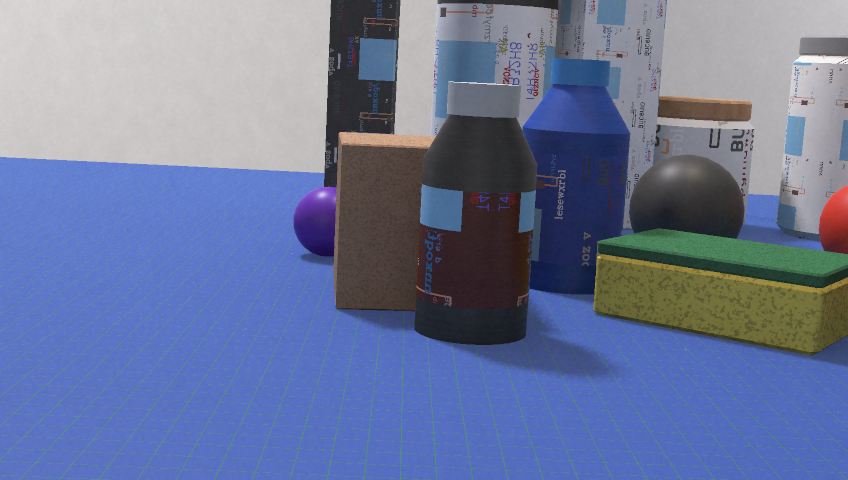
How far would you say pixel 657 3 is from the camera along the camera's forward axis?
78.1cm

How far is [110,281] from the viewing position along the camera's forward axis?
0.532 metres

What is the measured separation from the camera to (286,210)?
81.2 cm

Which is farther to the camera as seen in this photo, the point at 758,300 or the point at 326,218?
the point at 326,218

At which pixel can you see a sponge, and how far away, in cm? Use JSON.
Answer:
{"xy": [725, 288], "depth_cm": 47.4}

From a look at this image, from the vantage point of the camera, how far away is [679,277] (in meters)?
0.486

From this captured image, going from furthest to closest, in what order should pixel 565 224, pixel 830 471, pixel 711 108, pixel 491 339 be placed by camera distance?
pixel 711 108 > pixel 565 224 > pixel 491 339 > pixel 830 471

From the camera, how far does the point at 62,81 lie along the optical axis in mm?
3091

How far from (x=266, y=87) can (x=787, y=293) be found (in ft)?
10.420

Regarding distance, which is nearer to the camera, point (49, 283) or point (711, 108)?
point (49, 283)

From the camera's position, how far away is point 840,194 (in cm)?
64.6

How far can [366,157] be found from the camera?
1.598ft

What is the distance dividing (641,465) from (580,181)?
250 mm

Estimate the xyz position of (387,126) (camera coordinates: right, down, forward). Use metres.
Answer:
(-0.024, -0.075, 0.728)

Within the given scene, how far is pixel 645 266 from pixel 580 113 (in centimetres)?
9.5

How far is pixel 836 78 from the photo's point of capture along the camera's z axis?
30.33 inches

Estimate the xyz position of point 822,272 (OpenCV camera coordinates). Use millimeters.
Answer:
(165, 13, 454)

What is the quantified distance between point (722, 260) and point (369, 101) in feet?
1.041

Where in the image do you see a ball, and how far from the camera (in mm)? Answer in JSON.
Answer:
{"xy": [688, 198], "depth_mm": 622}
